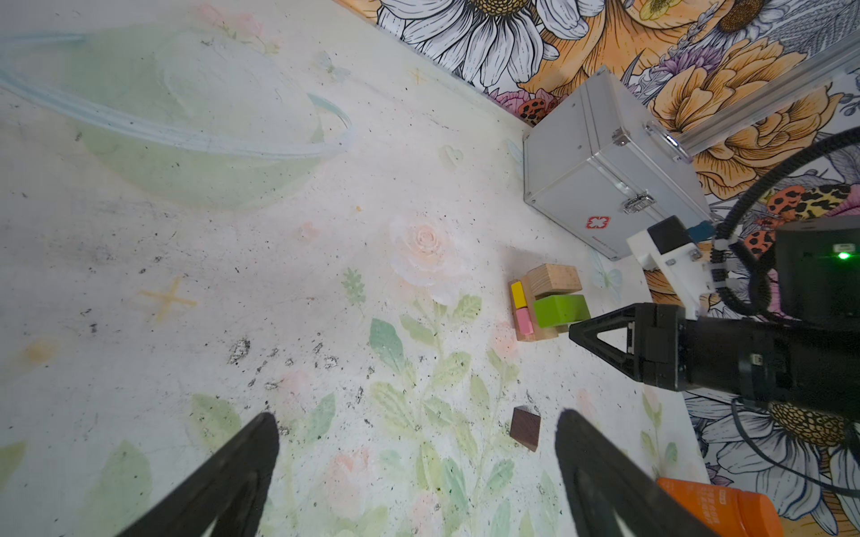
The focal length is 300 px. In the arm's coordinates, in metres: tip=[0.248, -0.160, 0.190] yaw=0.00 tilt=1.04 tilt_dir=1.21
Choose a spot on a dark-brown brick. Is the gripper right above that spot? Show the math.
Dark-brown brick: pixel (524, 428)
Going straight down, the gripper lands at: (294, 428)
Offset right in the picture ≈ 0.237 m
Offset up in the picture ≈ -0.005 m
Picture right, in the arm's axes = (cos(yaw), sin(yaw)) = (cos(0.00), sin(0.00)) = (1.000, 0.000)
Picture up, in the arm's axes = (-sin(yaw), cos(yaw)) = (0.000, 1.000)
Move = offset right × picture right + offset up × picture up = 0.237 × (1.000, 0.000) + (-0.005) × (0.000, 1.000) = (0.237, -0.005) m
New position = tip + move = (0.248, -0.160) + (0.237, -0.005) = (0.485, -0.165) m
Length of the move = √(0.237² + (-0.005)²) = 0.237 m
Lined up (within 0.02 m)? 0.237 ≥ 0.02, so no
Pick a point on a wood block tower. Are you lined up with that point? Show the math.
Wood block tower: pixel (542, 332)
Going straight down, the gripper lands at: (294, 428)
Offset right in the picture ≈ 0.253 m
Offset up in the picture ≈ 0.089 m
Picture right, in the arm's axes = (cos(yaw), sin(yaw)) = (cos(0.00), sin(0.00)) = (1.000, 0.000)
Picture up, in the arm's axes = (-sin(yaw), cos(yaw)) = (0.000, 1.000)
Move = offset right × picture right + offset up × picture up = 0.253 × (1.000, 0.000) + 0.089 × (0.000, 1.000) = (0.253, 0.089) m
New position = tip + move = (0.248, -0.160) + (0.253, 0.089) = (0.501, -0.071) m
Length of the move = √(0.253² + 0.089²) = 0.268 m
Lined up (within 0.02 m)? 0.268 ≥ 0.02, so no
